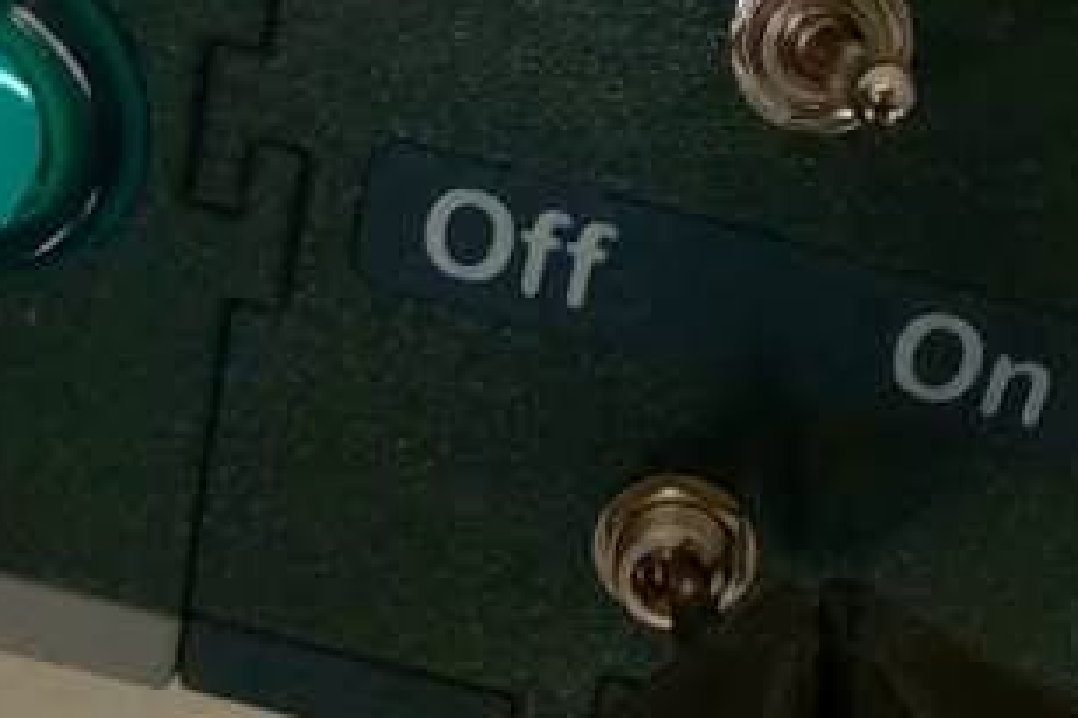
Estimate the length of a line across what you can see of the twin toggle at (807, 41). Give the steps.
Physical size: about 1.7 cm
Edge pixels: (726, 46), (914, 36)
Size in the image = sqrt((914 - 726)^2 + (46 - 36)^2) = 188 px
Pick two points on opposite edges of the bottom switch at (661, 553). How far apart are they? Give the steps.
Physical size: about 1.7 cm
Edge pixels: (596, 575), (749, 524)
Size in the image = sqrt((749 - 596)^2 + (575 - 524)^2) = 161 px
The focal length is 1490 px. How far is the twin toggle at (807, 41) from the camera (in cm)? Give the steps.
Distance from the camera = focal length * physical size / size in the image = 1490 * 1.7 / 188 = 13.5 cm
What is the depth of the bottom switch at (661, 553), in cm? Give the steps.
Distance from the camera = focal length * physical size / size in the image = 1490 * 1.7 / 161 = 15.7 cm
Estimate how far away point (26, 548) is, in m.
0.16
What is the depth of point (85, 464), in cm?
15.5
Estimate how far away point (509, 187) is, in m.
0.14
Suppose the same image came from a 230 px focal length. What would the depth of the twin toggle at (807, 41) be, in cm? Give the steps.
Distance from the camera = focal length * physical size / size in the image = 230 * 1.7 / 188 = 2.1 cm
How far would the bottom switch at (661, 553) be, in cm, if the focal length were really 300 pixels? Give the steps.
Distance from the camera = focal length * physical size / size in the image = 300 * 1.7 / 161 = 3.2 cm
